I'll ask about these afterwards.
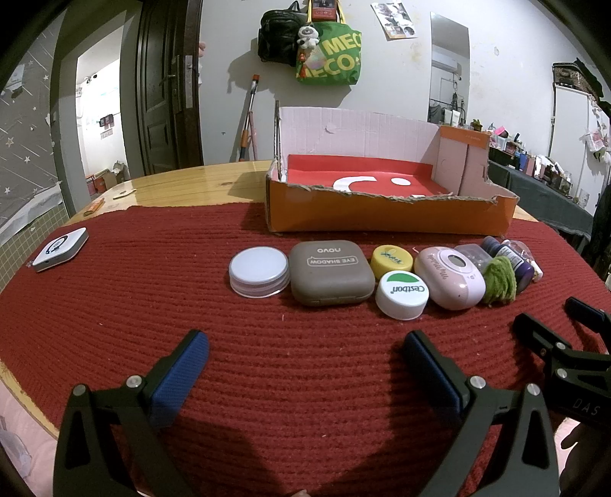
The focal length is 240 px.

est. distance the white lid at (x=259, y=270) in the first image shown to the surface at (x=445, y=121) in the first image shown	1.60 meters
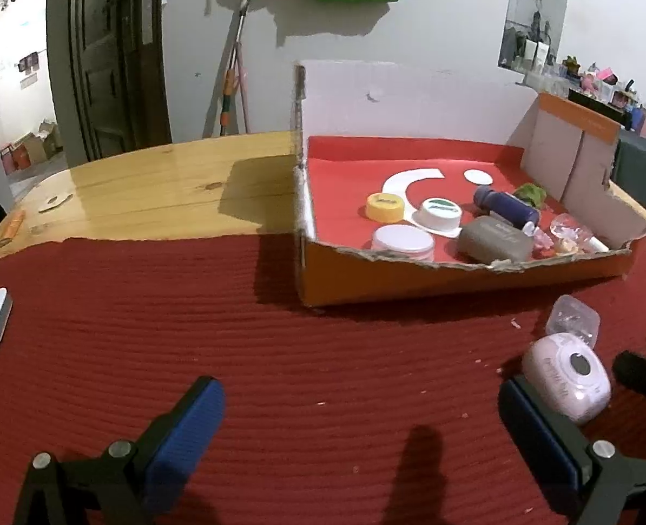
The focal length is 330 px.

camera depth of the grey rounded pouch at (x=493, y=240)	0.19 meters
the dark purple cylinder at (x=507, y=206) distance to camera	0.23 meters
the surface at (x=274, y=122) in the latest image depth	1.27 meters
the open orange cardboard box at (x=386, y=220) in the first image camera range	0.18 meters
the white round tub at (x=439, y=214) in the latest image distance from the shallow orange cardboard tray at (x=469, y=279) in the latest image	0.08 meters
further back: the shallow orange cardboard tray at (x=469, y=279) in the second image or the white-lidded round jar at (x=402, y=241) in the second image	the white-lidded round jar
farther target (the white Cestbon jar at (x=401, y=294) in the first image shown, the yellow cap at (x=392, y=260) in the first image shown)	the yellow cap
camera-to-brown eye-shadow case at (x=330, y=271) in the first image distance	0.13 meters
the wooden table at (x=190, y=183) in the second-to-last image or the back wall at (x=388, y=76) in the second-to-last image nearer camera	the wooden table
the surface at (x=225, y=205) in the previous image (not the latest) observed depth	0.25 meters
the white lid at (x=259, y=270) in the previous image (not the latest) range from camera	0.14 meters
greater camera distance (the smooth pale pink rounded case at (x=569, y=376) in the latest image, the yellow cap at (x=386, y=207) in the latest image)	the yellow cap
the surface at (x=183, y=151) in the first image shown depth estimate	0.80 meters
